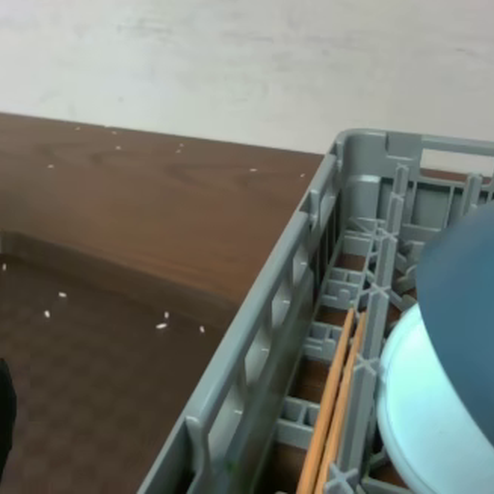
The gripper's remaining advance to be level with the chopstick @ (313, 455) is 11 cm.
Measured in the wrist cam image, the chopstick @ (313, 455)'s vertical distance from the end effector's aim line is 14 cm down.
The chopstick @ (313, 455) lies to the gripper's right.
